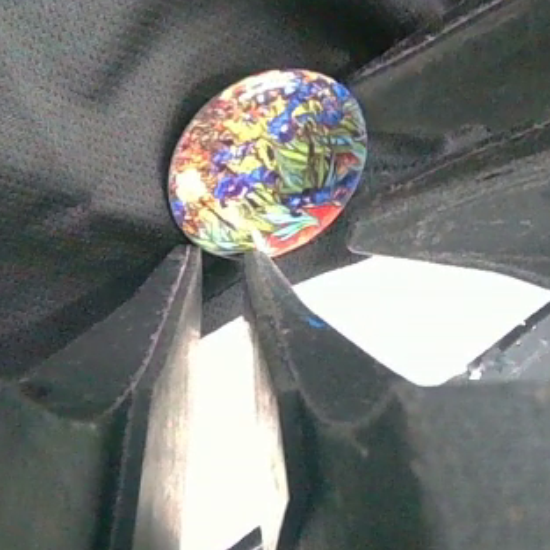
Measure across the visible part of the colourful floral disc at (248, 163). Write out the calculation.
Actual span ≈ 4.0 cm
Opposite edges: (171, 163), (362, 163)
Apparent span = 362 - 171 = 191 px
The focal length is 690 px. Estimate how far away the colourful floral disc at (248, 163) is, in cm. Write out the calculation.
Distance from the camera = focal length · actual span / apparent span = 690 · 4.0 / 191 = 14.5 cm
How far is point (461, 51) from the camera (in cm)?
13.3
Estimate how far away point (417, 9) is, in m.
0.17
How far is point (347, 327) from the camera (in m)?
0.20
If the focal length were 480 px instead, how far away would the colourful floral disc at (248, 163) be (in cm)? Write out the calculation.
Distance from the camera = focal length · actual span / apparent span = 480 · 4.0 / 191 = 10.1 cm
